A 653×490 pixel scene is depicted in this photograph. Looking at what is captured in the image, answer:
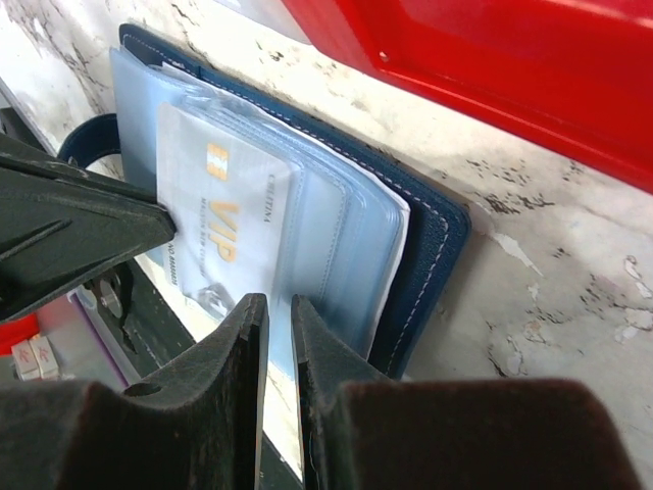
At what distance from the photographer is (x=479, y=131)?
95 mm

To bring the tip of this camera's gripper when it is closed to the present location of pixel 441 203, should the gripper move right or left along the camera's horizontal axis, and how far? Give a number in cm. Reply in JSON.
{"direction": "right", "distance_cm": 4.2}

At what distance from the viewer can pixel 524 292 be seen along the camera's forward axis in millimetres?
102

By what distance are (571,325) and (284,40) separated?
100mm

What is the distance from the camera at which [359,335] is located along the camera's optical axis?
130 mm

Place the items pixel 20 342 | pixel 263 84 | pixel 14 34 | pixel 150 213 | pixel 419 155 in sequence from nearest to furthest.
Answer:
pixel 419 155
pixel 263 84
pixel 150 213
pixel 14 34
pixel 20 342

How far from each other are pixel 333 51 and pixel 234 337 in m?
0.063

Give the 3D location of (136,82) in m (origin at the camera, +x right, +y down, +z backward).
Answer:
(-0.072, -0.062, -0.162)

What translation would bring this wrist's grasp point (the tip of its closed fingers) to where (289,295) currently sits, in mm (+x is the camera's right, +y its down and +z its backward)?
(3, -3, 0)

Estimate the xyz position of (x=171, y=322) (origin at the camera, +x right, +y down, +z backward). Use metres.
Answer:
(-0.094, 0.047, -0.262)

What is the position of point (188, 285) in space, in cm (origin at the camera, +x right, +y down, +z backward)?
(-6.0, 1.7, -18.6)

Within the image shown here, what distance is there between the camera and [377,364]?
0.134 metres

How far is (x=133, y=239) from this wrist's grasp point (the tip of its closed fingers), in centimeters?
6.3

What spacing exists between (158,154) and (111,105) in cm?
8.0

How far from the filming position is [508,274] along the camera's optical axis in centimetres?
10.3

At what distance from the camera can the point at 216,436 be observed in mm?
61

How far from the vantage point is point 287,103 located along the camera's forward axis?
129mm

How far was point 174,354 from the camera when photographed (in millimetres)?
279

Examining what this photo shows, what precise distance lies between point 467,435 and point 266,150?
0.107 m

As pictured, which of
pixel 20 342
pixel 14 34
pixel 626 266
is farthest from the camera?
pixel 20 342

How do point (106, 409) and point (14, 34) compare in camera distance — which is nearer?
point (106, 409)

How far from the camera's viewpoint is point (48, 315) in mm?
566

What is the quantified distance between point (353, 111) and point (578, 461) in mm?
98

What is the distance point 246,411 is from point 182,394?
0.094ft

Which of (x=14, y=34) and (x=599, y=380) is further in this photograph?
(x=14, y=34)

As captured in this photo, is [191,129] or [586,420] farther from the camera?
[191,129]

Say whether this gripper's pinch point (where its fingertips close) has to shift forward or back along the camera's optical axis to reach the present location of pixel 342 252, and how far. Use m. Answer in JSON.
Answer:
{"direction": "back", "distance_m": 0.025}
